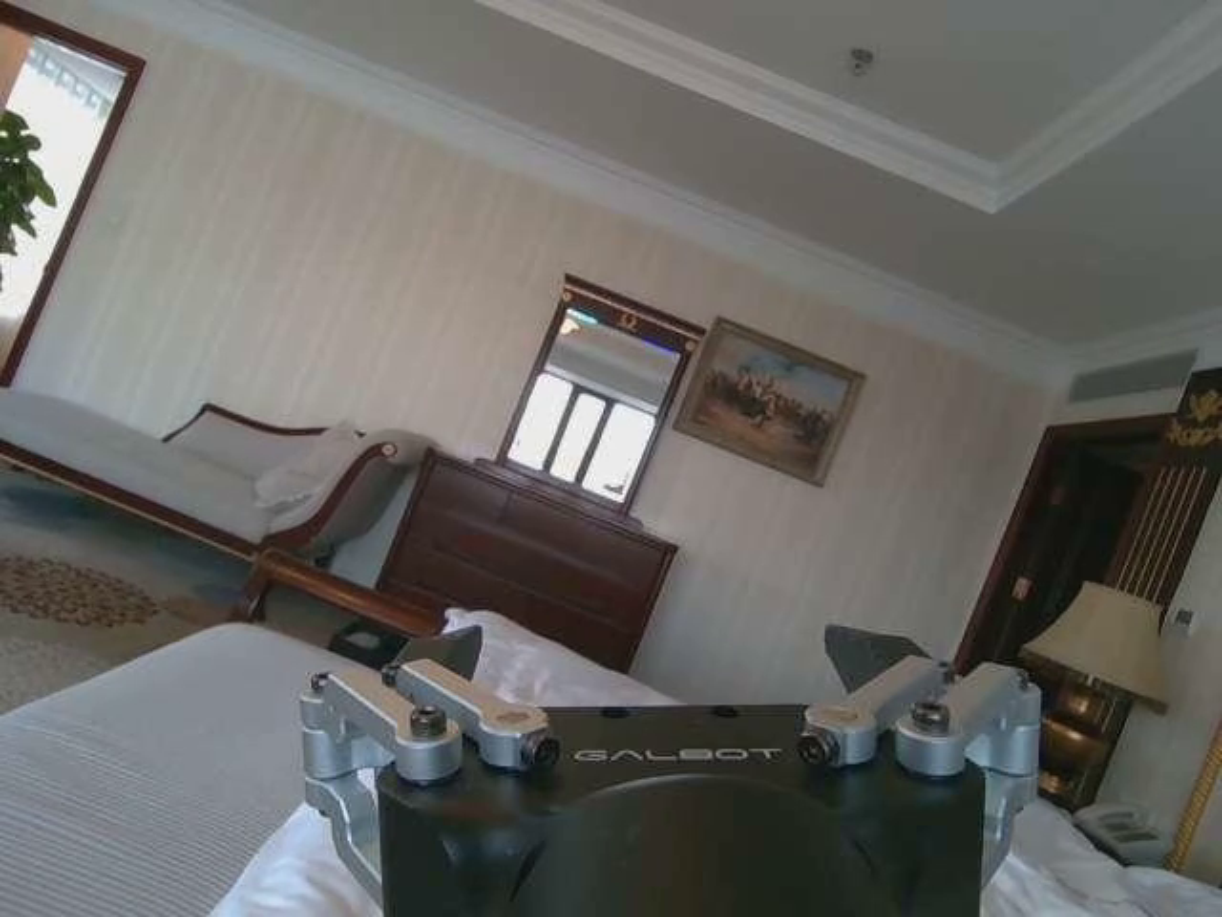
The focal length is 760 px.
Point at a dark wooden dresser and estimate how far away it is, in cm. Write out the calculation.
Pixel: (485, 539)
Edges: (405, 515), (649, 613)
Apparent size = sqrt((649 - 405)^2 + (613 - 515)^2) = 263 px
Real size ≈ 112.3 cm
Distance = focal length * real size / apparent size = 760 * 112.3 / 263 = 324.5 cm
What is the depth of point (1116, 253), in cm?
274.0
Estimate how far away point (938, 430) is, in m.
3.735
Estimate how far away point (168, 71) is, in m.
3.595
